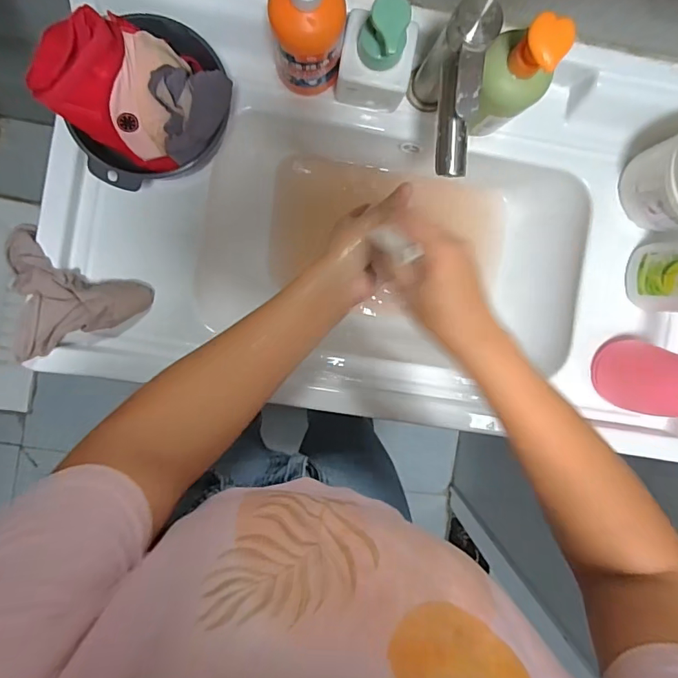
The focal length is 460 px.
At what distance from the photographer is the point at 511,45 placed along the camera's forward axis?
39.6 cm

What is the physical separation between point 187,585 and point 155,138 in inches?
17.23

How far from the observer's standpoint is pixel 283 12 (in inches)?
15.10

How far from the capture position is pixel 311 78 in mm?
461

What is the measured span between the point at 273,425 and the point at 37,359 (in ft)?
2.030

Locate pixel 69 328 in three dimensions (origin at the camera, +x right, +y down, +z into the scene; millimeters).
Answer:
(-289, -14, 501)

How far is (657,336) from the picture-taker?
0.584 metres

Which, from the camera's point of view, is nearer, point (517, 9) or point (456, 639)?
point (456, 639)

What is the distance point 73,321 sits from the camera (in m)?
0.498

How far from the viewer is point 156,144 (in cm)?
48.5

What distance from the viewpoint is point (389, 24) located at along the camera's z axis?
1.239 ft

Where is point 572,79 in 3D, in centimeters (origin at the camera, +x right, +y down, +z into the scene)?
(27.6, -30.9, 51.4)

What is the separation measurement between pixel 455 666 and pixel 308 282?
9.94 inches

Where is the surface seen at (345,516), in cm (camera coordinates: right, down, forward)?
(0.4, 10.1, 28.2)

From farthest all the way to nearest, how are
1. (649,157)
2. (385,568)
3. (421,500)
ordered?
1. (421,500)
2. (649,157)
3. (385,568)

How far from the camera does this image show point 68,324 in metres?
0.498

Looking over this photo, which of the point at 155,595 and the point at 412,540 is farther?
the point at 412,540

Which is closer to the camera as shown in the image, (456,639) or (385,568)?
(456,639)

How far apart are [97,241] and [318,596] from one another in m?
0.468

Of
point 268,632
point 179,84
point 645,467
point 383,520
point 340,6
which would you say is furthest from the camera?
point 645,467

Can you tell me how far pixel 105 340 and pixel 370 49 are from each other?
0.426 m

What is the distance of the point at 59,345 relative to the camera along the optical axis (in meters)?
0.515

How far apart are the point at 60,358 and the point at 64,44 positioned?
12.39 inches
